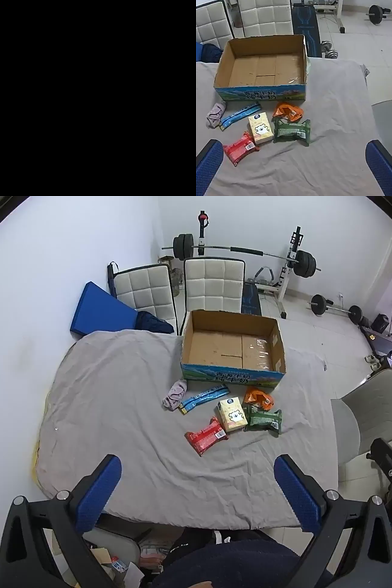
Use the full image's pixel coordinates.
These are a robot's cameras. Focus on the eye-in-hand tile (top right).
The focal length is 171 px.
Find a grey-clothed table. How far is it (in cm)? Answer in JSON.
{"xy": [296, 167], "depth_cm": 49.0}
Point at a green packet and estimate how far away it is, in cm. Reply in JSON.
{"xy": [293, 130], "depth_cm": 53.1}
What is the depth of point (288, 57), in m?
0.736
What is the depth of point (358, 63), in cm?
72.0
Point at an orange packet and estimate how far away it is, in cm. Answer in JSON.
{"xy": [287, 112], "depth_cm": 58.1}
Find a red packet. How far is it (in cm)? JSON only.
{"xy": [239, 147], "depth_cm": 50.5}
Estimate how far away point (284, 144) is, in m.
0.534
